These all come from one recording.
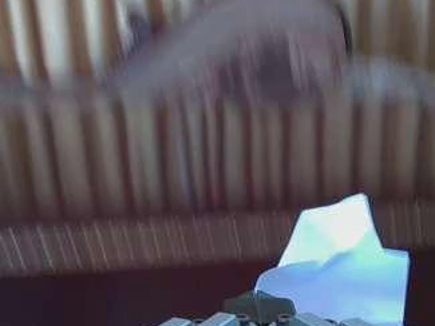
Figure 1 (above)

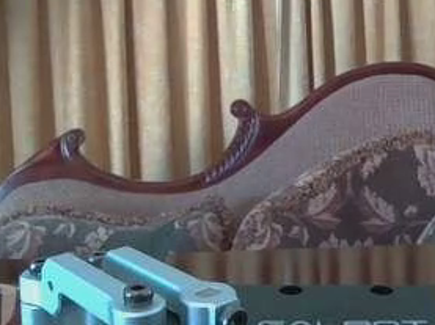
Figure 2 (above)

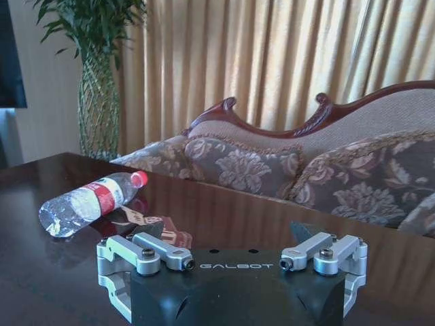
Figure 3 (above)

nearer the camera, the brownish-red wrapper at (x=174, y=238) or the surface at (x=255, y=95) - The brownish-red wrapper at (x=174, y=238)
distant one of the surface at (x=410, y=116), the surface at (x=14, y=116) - The surface at (x=14, y=116)
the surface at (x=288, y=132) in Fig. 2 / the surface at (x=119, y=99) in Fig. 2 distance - 0.88m
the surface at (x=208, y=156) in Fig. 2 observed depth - 2.63m
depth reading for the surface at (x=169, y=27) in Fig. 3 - 2.34m
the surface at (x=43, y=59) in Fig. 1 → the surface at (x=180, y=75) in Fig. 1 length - 1.01m
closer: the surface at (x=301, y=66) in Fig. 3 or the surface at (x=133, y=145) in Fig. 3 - The surface at (x=301, y=66) in Fig. 3
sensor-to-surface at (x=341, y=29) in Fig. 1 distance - 1.98m
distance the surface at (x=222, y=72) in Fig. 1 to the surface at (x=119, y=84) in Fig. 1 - 0.41m
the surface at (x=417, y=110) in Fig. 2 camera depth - 1.94m
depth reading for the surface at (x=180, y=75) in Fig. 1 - 1.75m
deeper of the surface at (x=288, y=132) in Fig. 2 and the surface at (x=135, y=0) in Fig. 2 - The surface at (x=135, y=0) in Fig. 2
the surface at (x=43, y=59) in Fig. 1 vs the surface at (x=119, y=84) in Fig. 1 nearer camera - The surface at (x=119, y=84) in Fig. 1
